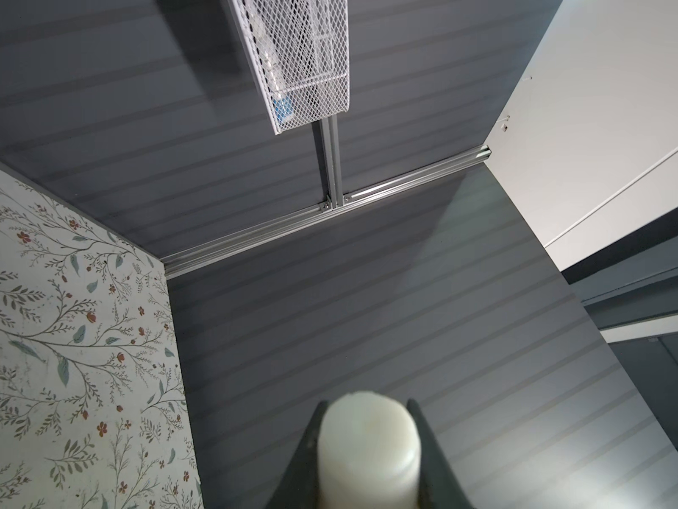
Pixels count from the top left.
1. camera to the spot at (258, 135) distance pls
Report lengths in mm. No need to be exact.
540 millimeters
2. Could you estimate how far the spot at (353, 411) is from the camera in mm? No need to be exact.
69 millimeters
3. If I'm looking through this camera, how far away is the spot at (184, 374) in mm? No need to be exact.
681 millimeters
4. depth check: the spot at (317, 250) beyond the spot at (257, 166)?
yes
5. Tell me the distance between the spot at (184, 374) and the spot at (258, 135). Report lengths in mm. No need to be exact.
519 millimeters
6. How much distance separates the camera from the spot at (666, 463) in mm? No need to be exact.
530 millimeters
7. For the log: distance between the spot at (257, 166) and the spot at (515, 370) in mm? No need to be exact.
710 millimeters
